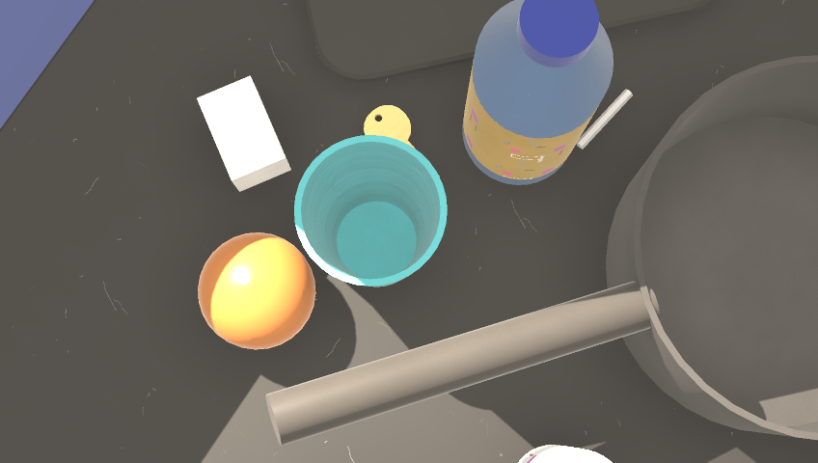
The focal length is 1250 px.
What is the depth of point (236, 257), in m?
0.59
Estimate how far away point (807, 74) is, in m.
0.57
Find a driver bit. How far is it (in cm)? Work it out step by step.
Location: (604, 119)
Edges: (578, 146), (629, 91)
Size in pixels = sqrt((629 - 578)^2 + (146 - 91)^2) = 75 px
True size: about 4.0 cm
Distance from the camera = focal length * true size / size in pixels = 1250 * 4.0 / 75 = 66.7 cm
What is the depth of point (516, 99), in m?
0.51
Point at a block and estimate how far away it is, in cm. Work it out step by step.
Location: (243, 134)
Edges: (223, 87), (263, 180)
Size in pixels = sqrt((263 - 223)^2 + (180 - 87)^2) = 101 px
True size: about 5.1 cm
Distance from the camera = focal length * true size / size in pixels = 1250 * 5.1 / 101 = 63.1 cm
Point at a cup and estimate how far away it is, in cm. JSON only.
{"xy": [370, 210], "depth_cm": 63.9}
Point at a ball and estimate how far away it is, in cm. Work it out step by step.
Location: (257, 290)
Edges: (198, 290), (314, 290)
Size in pixels = 314 - 198 = 116 px
True size: about 5.5 cm
Distance from the camera = focal length * true size / size in pixels = 1250 * 5.5 / 116 = 59.3 cm
